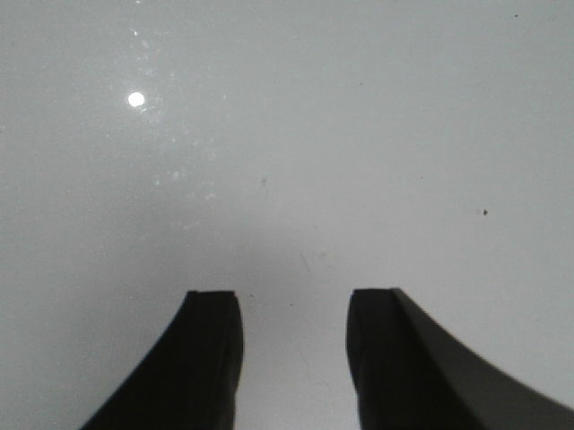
[request] Range to the surface at column 467, row 261 in mm? Leave out the unit.
[reply] 290
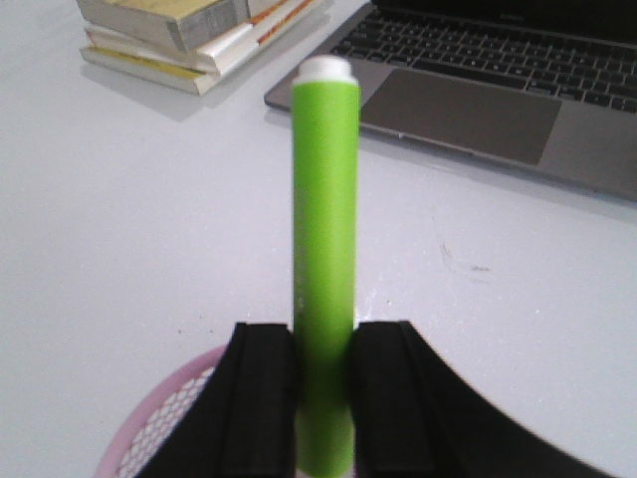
[request] Range to the surface at column 492, row 310 in mm? Leave out the unit.
[reply] 265
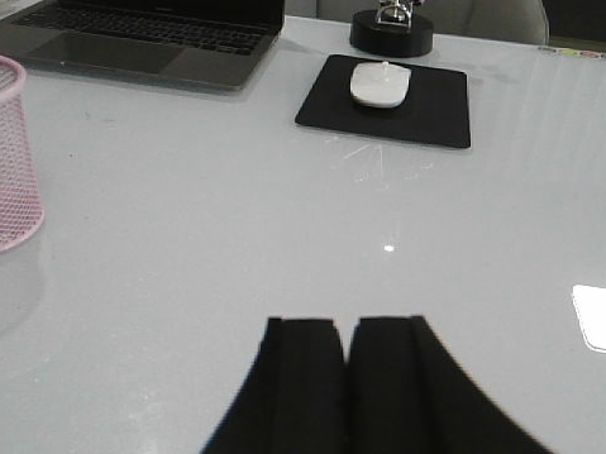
[request] Range to the surface at column 509, row 57 in mm? Leave out the unit.
[reply] 780
